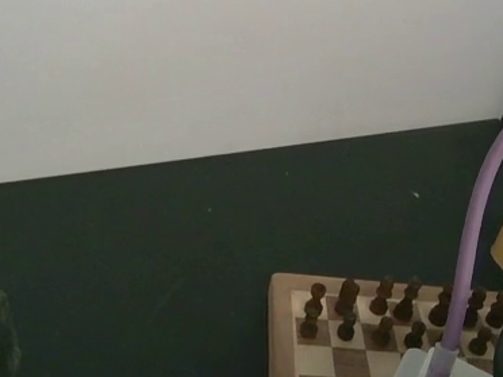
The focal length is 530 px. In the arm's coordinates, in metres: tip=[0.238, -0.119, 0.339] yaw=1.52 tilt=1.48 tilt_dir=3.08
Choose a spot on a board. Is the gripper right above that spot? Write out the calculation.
Board: at (323, 373)
Going straight down, the gripper lands: below the picture
Gap right in the picture ≈ 0.092 m
Gap up in the picture ≈ 0.216 m
Picture right, in the arm's axes = (cos(yaw), sin(yaw)) = (cos(1.52), sin(1.52)) = (0.051, 0.999)
Picture up, in the arm's axes = (-sin(yaw), cos(yaw)) = (-0.999, 0.051)
Move = gap right · picture right + gap up · picture up = 0.092 · (0.051, 0.999) + 0.216 · (-0.999, 0.051) = (-0.211, 0.103) m
Goal = tip + move = (0.238, -0.119) + (-0.211, 0.103) = (0.027, -0.016) m
Distance to move = √((-0.211)² + 0.103²) = 0.235 m
Lined up (within 0.02 m)? 0.235 ≥ 0.02, so no
